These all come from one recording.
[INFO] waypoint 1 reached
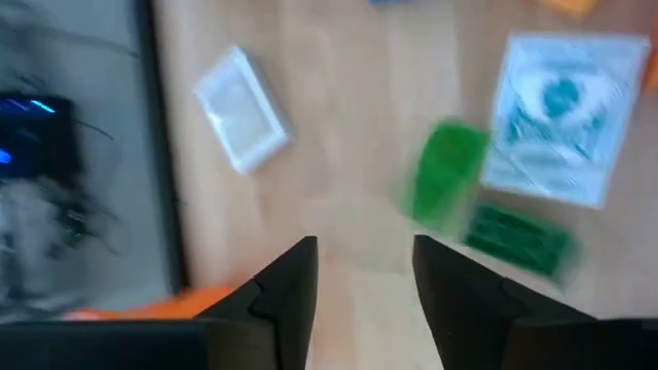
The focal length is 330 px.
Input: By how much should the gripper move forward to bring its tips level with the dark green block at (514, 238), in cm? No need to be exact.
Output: Roughly 9 cm
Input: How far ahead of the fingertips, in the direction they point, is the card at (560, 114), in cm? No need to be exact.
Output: Roughly 10 cm
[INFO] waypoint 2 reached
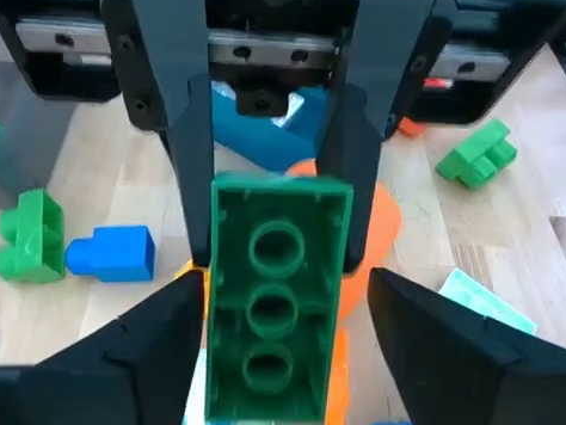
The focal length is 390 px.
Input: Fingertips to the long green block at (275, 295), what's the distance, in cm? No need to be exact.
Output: Roughly 1 cm
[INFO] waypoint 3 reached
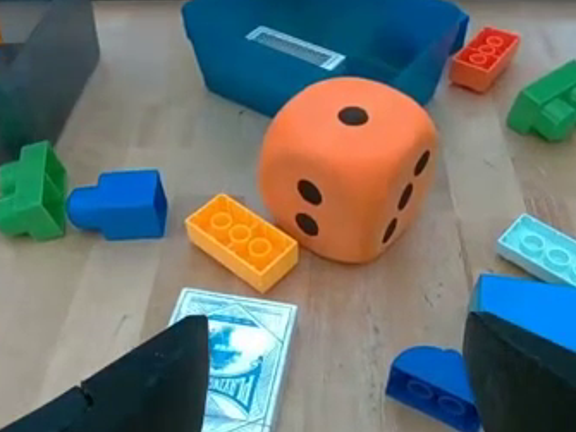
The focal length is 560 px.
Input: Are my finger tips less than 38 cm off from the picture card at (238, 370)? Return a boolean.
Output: True
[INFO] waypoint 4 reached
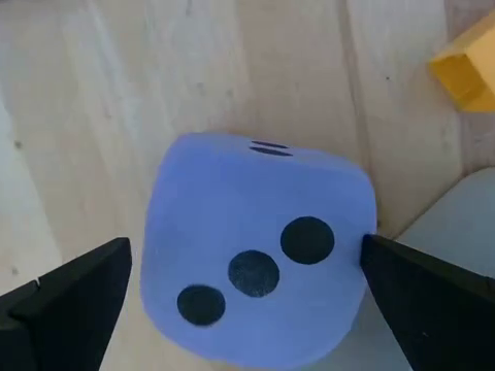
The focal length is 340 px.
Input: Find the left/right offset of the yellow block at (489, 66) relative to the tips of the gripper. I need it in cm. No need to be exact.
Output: Right by 10 cm
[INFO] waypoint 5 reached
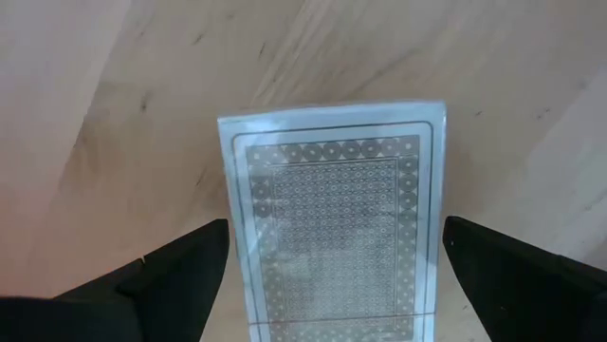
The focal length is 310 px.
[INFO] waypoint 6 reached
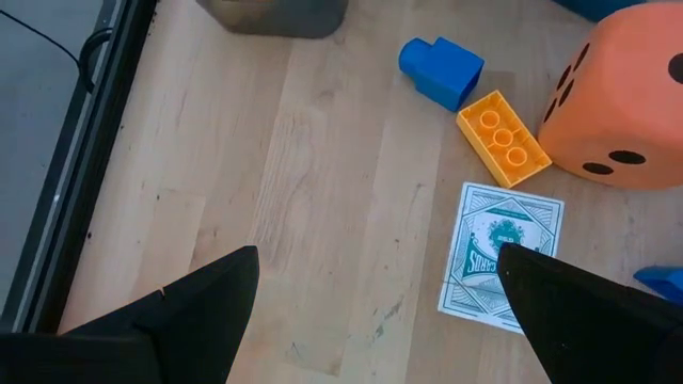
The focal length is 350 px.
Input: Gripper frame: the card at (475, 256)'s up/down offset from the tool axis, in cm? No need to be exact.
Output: Down by 6 cm
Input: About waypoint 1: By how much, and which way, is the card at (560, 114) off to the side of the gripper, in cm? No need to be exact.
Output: Right by 12 cm
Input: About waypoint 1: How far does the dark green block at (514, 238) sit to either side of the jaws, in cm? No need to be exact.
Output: Right by 10 cm
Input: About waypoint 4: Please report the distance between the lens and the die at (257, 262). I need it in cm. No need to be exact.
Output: Roughly 11 cm
